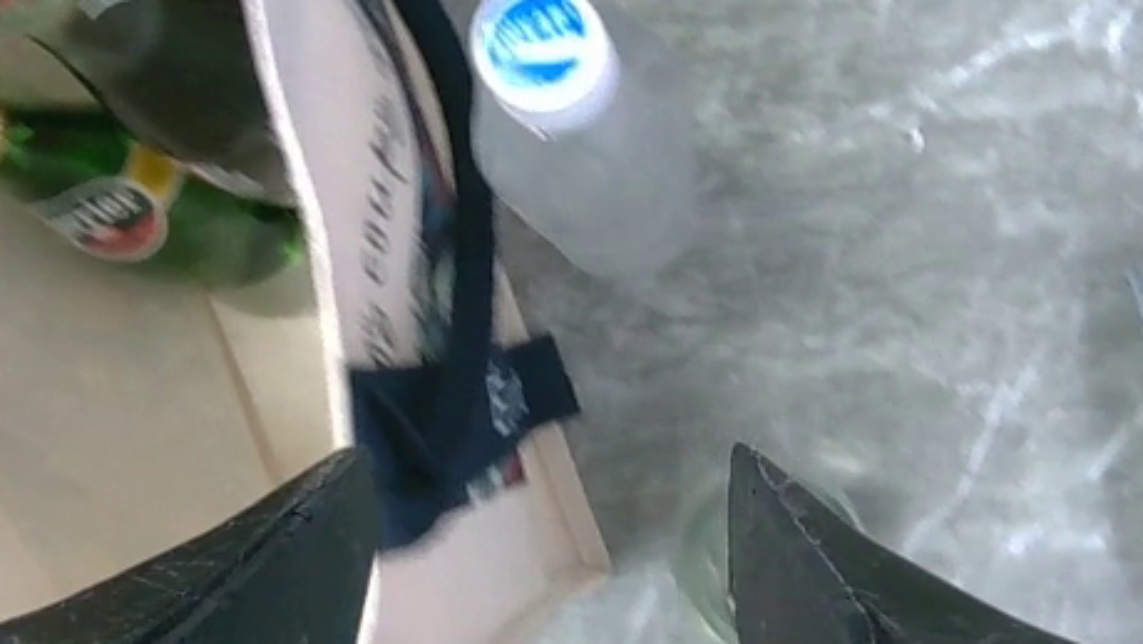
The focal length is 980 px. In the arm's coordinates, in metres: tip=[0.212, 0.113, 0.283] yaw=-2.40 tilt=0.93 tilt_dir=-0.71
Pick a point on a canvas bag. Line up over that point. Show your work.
Canvas bag: at (6, 418)
Going straight down, the gripper lands at: (676, 421)
Error right in the picture ≈ -0.225 m
Error up in the picture ≈ 0.004 m
Picture right, in the arm's axes = (cos(yaw), sin(yaw)) = (cos(-2.40), sin(-2.40)) = (-0.737, -0.675)
Picture up, in the arm's axes = (-sin(yaw), cos(yaw)) = (0.675, -0.737)
Move = error right × picture right + error up × picture up = -0.225 × (-0.737, -0.675) + 0.004 × (0.675, -0.737) = (0.169, 0.149) m
New position = tip + move = (0.212, 0.113) + (0.169, 0.149) = (0.381, 0.262) m
Length of the move = √(0.169² + 0.149²) = 0.225 m
Lined up before the move (within 0.02 m)? 0.225 ≥ 0.02, so no
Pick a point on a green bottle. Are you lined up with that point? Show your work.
Green bottle: at (118, 197)
Going straight down, the gripper lands at: (676, 421)
Error right in the picture ≈ -0.176 m
Error up in the picture ≈ 0.077 m
Picture right, in the arm's axes = (cos(yaw), sin(yaw)) = (cos(-2.40), sin(-2.40)) = (-0.737, -0.675)
Picture up, in the arm's axes = (-sin(yaw), cos(yaw)) = (0.675, -0.737)
Move = error right × picture right + error up × picture up = -0.176 × (-0.737, -0.675) + 0.077 × (0.675, -0.737) = (0.182, 0.062) m
New position = tip + move = (0.212, 0.113) + (0.182, 0.062) = (0.394, 0.175) m
Length of the move = √(0.182² + 0.062²) = 0.192 m
Lined up (within 0.02 m)? 0.192 ≥ 0.02, so no
